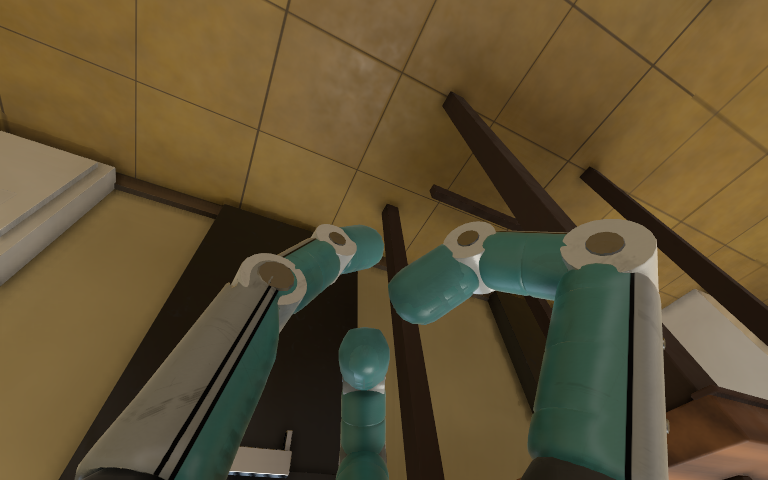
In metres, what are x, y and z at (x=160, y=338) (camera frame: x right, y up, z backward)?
(-0.443, -0.195, -0.629)

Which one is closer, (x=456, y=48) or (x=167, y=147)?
(x=456, y=48)

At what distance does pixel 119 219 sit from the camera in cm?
85.7

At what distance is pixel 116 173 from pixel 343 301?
2.545ft

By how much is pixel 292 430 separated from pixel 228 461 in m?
0.671

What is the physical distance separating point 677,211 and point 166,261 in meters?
1.693

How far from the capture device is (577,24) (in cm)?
77.6

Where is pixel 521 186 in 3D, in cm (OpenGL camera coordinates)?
(20.5, 8.0, -47.4)

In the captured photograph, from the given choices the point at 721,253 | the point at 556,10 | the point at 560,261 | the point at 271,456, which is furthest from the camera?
the point at 721,253

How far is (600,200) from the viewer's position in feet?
3.663

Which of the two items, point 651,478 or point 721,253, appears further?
point 721,253

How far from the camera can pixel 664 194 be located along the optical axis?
111.7 centimetres

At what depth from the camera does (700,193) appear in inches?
44.23

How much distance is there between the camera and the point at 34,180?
2.411ft

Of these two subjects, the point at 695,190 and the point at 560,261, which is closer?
the point at 560,261

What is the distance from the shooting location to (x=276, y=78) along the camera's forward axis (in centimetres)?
81.1

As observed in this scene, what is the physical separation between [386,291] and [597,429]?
108.6 centimetres

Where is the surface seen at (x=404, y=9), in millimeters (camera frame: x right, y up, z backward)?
(48, 535, -736)

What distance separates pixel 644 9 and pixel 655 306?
1074 millimetres

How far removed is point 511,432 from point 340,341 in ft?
1.890

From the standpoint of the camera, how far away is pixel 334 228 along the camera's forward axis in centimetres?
11.6

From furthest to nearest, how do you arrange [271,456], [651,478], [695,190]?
1. [695,190]
2. [271,456]
3. [651,478]

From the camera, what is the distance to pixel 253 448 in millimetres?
530
